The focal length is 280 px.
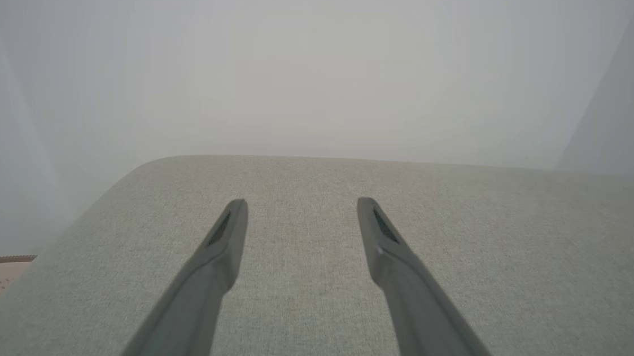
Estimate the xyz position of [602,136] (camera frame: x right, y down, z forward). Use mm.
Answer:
(730, -105, 696)

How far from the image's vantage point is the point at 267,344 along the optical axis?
0.694 ft

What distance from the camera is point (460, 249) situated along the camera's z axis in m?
0.282

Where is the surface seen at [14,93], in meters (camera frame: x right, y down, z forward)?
(-0.650, -0.181, 0.533)

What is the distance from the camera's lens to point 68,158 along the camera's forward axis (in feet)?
2.101

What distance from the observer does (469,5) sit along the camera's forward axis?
0.519m

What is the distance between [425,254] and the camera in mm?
276

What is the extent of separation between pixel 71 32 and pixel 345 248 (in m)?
0.649

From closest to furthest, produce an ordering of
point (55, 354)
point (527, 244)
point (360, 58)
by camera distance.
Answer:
point (55, 354)
point (527, 244)
point (360, 58)

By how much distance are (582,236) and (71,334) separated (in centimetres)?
49.0

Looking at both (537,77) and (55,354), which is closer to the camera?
(55,354)

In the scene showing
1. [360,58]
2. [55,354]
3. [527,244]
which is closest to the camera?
[55,354]

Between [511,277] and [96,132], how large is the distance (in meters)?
0.797

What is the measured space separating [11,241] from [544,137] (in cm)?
132.4

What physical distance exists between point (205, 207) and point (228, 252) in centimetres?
27.7

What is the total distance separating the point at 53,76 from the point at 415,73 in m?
0.768

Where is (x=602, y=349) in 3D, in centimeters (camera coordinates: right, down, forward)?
(21.9, 13.2, 21.2)

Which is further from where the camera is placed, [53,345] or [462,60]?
[462,60]

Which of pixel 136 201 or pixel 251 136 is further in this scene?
pixel 251 136

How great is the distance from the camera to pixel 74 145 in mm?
623

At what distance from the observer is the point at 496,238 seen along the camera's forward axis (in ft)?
0.963

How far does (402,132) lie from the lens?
2.195ft

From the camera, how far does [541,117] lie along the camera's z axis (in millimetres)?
682
